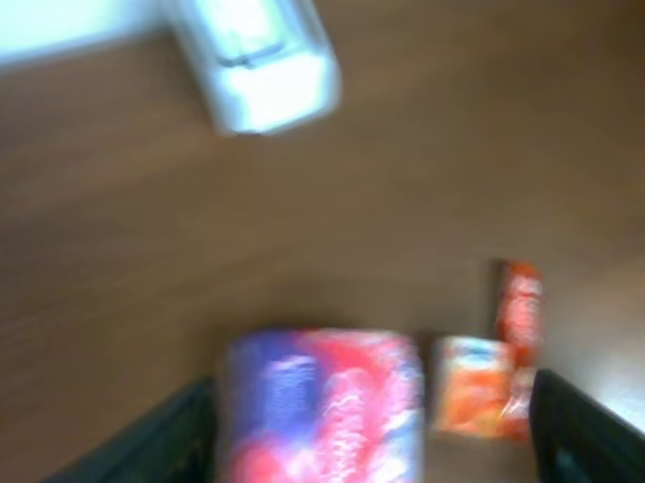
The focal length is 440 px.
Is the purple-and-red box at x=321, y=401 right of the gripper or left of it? Left, judging by the image.
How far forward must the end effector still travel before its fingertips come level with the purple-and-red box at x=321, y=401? Something like 14.5 cm.
